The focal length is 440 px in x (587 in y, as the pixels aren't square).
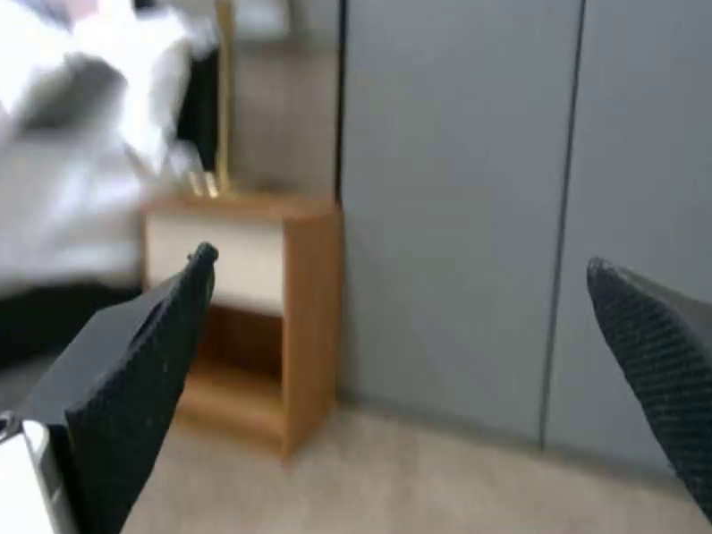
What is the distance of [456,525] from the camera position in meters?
0.794

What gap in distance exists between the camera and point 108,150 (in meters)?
0.952

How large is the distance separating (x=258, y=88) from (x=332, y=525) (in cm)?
83.5

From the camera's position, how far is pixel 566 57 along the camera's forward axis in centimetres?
90.1

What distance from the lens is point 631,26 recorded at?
851 millimetres

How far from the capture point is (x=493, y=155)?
0.980 meters

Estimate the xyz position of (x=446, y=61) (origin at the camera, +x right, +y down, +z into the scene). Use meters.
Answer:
(0.208, -0.350, 0.996)

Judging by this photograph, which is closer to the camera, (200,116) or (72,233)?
(72,233)

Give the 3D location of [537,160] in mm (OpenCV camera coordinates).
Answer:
(397, -174, 945)

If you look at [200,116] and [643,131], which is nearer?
[643,131]

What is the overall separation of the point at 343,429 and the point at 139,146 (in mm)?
688

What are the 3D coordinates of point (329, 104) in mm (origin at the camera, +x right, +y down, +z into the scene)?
(-64, -304, 1107)

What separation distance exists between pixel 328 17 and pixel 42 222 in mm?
698

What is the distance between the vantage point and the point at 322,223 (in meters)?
1.016

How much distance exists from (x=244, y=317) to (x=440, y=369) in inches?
21.58

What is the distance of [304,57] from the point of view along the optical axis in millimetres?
1117

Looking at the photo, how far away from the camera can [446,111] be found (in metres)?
1.009

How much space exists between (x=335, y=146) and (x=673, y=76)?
730 millimetres

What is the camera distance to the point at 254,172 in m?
1.213

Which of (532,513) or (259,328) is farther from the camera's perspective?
(259,328)

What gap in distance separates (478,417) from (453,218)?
14.63 inches
